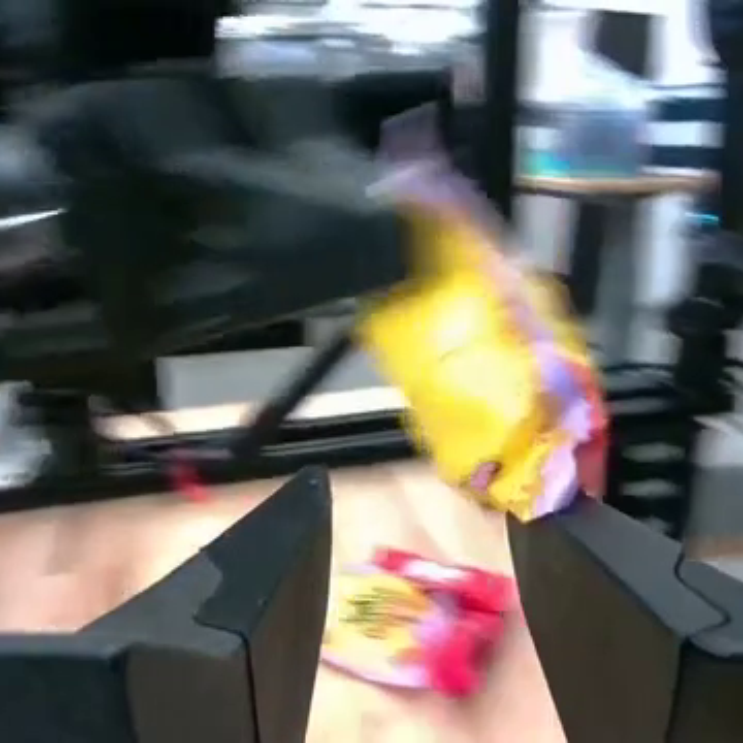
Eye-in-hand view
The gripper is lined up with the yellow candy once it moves 1.0 centimeters right and 2.1 centimeters up.
